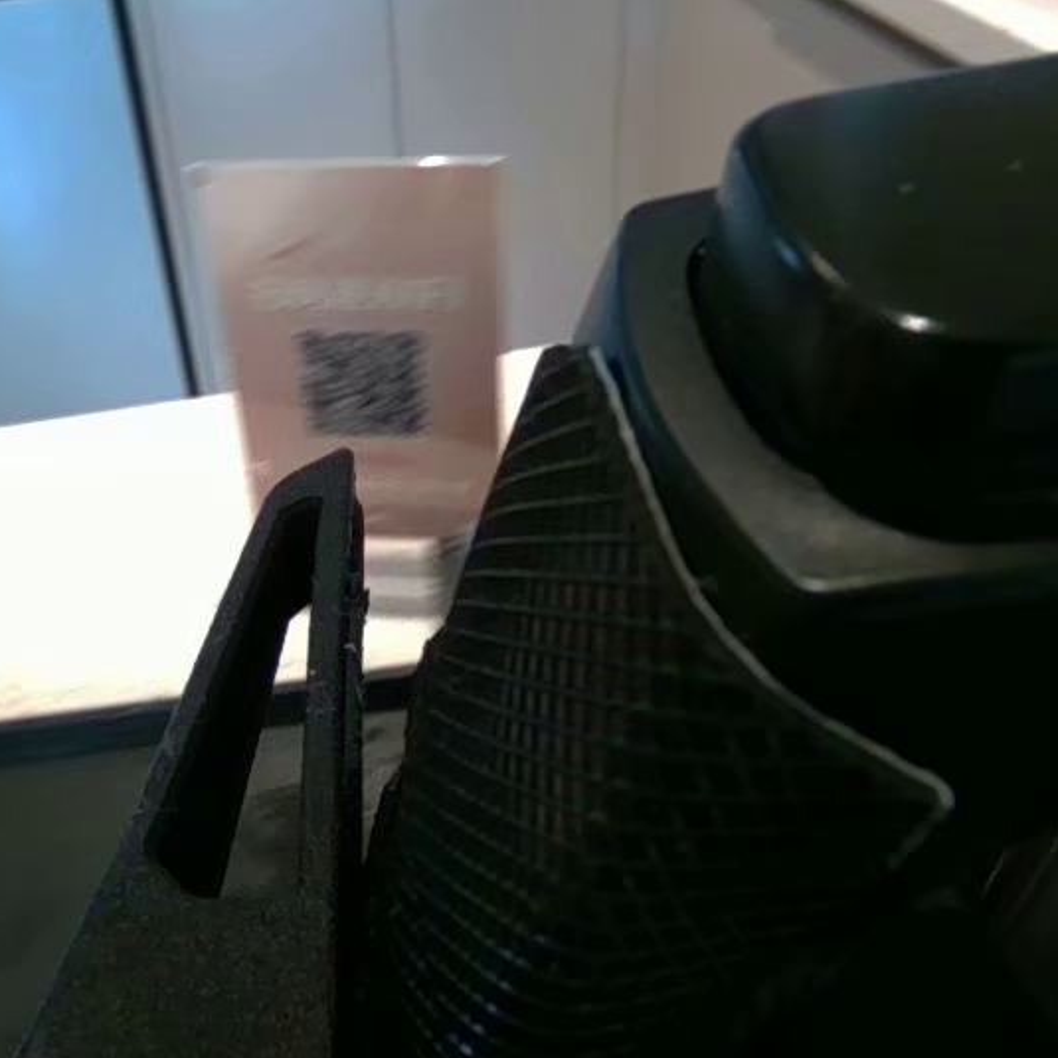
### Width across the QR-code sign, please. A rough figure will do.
around 4cm

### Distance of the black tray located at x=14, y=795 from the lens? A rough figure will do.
around 42cm

